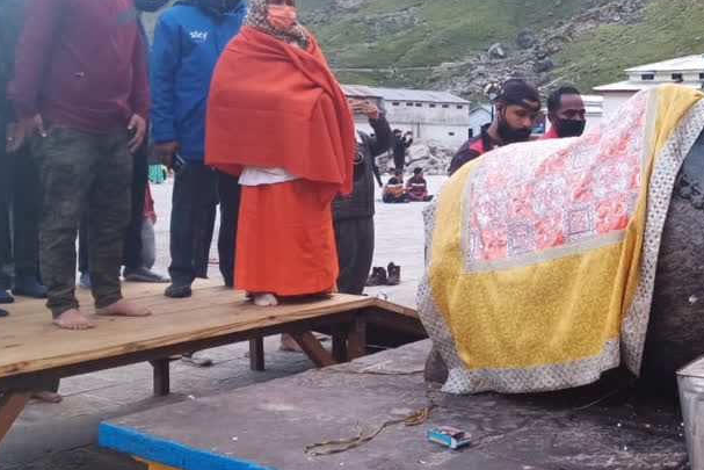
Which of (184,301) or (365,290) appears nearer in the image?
(184,301)

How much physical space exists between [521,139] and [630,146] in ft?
7.18

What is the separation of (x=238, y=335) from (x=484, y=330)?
1667mm

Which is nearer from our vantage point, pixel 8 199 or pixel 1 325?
pixel 1 325

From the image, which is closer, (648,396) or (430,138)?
(648,396)

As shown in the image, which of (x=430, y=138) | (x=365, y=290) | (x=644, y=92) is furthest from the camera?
(x=430, y=138)

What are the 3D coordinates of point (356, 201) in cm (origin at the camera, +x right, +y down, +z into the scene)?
(3, -21, 567)

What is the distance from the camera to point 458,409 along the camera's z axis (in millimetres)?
2944

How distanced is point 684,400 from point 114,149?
306 centimetres

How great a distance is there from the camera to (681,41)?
53.5m

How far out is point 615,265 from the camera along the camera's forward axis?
2.58 m

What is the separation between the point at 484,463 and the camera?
7.97ft

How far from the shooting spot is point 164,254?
418 inches

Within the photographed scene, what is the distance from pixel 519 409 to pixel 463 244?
1.84ft

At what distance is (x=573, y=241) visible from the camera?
269 centimetres

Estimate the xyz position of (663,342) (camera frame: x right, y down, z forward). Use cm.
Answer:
(90, 31, 259)

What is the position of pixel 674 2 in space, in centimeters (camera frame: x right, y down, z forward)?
(2302, -1656, 6411)

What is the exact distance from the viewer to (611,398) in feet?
9.70

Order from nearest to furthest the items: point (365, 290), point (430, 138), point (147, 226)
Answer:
1. point (147, 226)
2. point (365, 290)
3. point (430, 138)

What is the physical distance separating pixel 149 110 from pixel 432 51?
252ft

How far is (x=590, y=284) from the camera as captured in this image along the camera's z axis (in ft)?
8.60

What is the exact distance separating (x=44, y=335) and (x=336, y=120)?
177 cm

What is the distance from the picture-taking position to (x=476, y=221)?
2.99 meters
